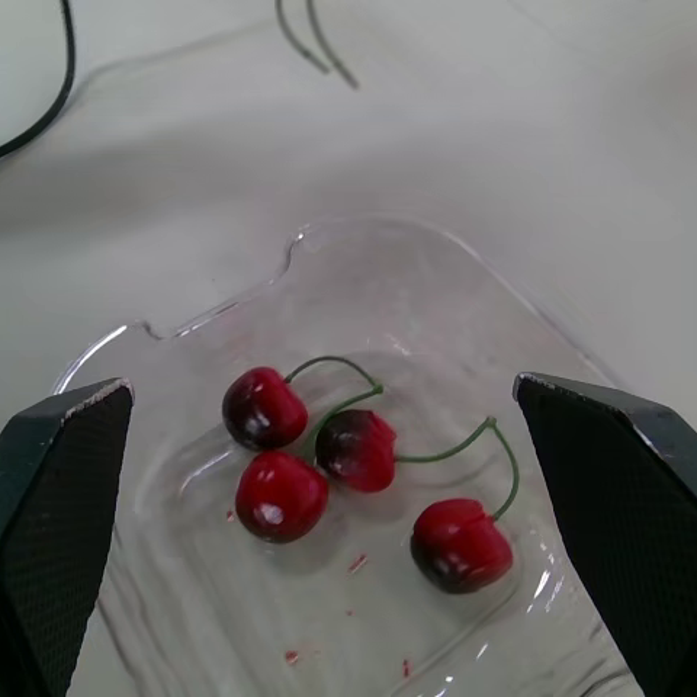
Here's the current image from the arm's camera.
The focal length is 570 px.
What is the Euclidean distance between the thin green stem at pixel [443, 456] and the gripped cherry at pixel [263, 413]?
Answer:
Approximately 7.2 cm
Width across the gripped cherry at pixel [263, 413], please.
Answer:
Approximately 2.9 cm
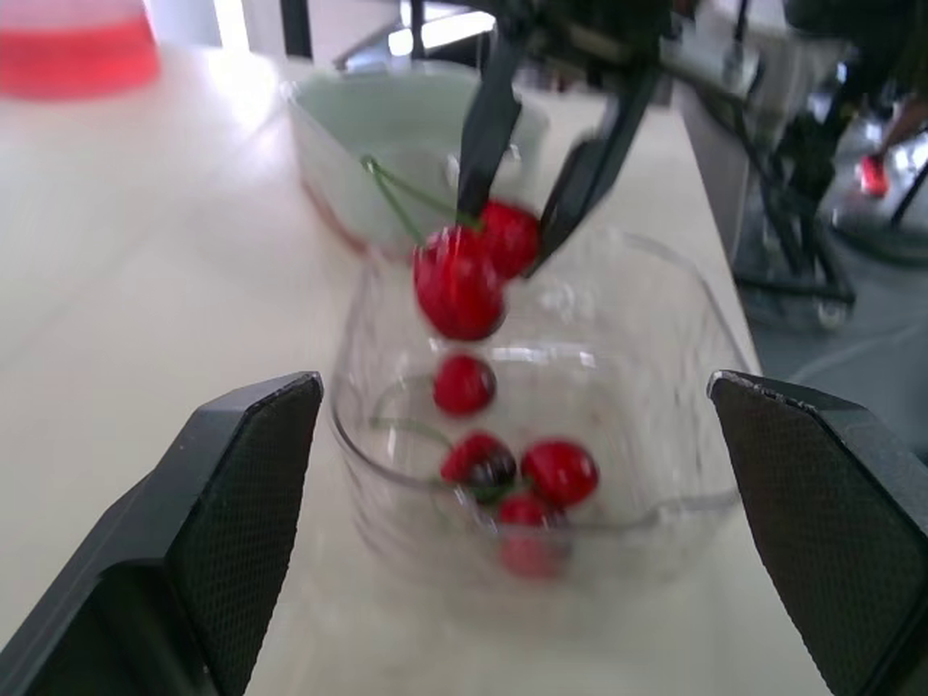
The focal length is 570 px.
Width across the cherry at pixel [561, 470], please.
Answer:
Approximately 2.9 cm
